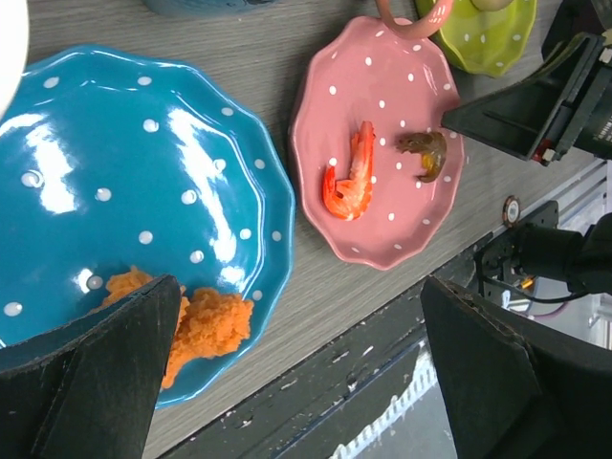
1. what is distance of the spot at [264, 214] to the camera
Around 0.279 meters.
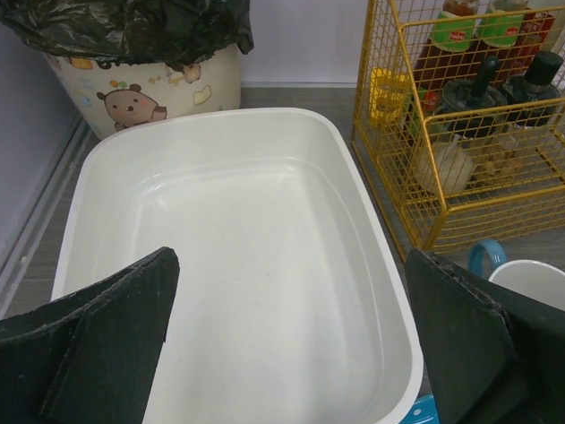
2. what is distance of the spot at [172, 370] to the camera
Around 0.352 meters.
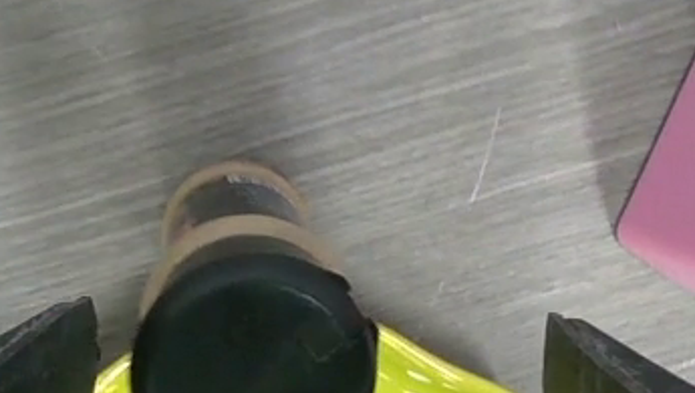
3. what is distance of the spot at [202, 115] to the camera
Around 0.235 meters.
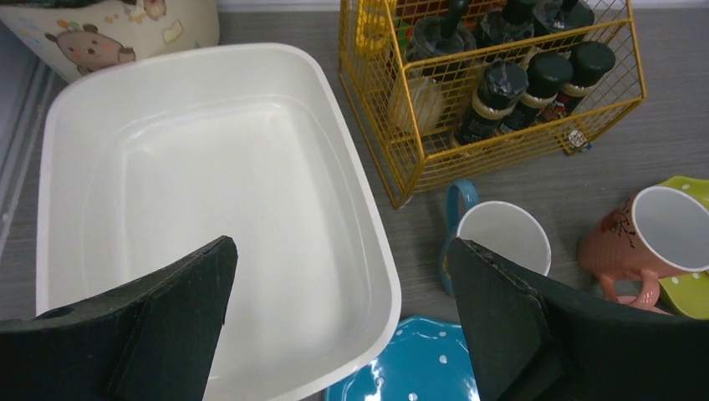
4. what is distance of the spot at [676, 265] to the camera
Around 0.305 meters.
